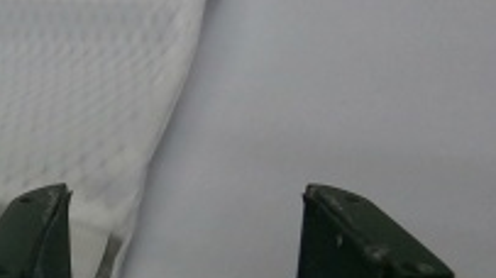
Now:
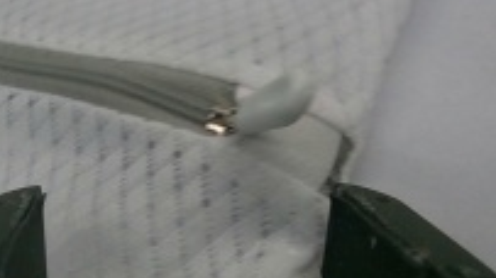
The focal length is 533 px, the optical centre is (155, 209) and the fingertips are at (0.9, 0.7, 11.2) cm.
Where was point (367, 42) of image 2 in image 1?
[136, 151]
